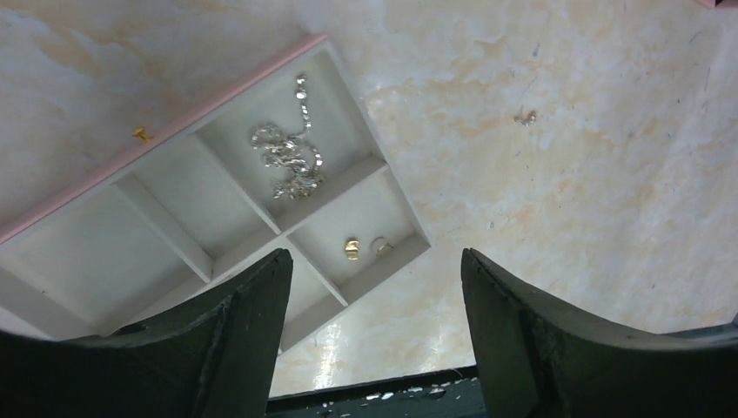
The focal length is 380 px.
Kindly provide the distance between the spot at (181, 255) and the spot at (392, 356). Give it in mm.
Around 219 mm.
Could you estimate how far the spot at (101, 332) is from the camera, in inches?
Maybe 9.3 in.
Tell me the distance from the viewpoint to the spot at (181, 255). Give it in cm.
Its depth is about 21.3 cm.
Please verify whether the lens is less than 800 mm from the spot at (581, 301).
yep
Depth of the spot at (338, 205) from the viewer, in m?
Maybe 0.268 m.
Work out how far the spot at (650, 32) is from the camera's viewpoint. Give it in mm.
Close to 321 mm.
